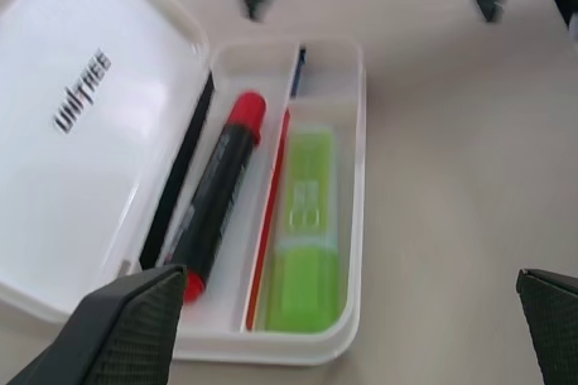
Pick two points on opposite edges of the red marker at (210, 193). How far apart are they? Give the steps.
True size: about 1.6 cm
Edges: (196, 188), (232, 201)
Apparent size = sqrt((232 - 196)^2 + (201 - 188)^2) = 38 px
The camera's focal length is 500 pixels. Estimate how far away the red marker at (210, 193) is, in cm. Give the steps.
Depth = focal length * true size / apparent size = 500 * 1.6 / 38 = 21.1 cm
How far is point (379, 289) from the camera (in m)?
0.20
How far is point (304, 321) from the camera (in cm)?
17.1
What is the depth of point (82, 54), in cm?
22.0
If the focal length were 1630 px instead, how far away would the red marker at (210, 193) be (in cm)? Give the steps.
Depth = focal length * true size / apparent size = 1630 * 1.6 / 38 = 68.6 cm
